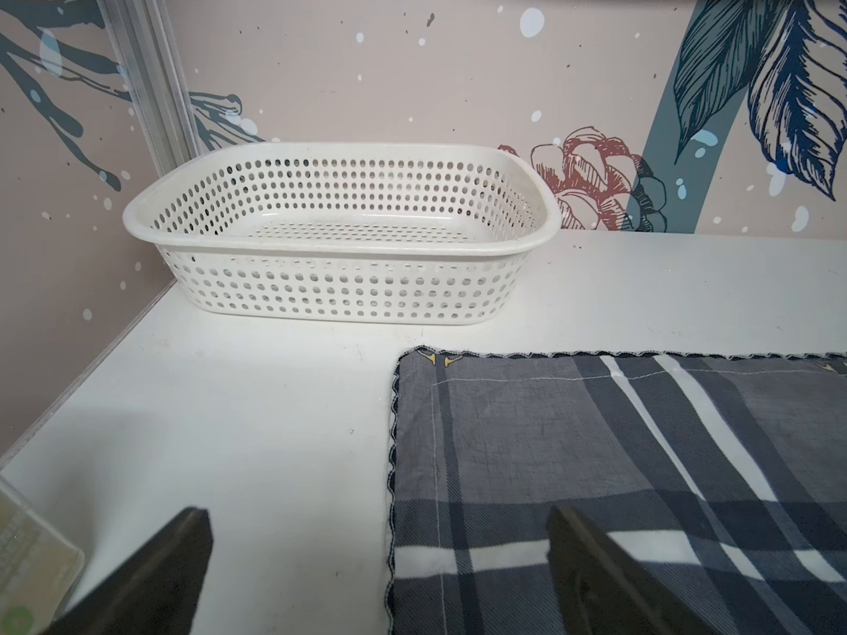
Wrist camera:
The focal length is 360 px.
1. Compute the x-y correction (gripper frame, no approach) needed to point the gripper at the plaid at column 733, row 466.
The gripper should go 209 mm to the right and 83 mm down.
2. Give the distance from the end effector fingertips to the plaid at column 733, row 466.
I'd put it at 242 mm.
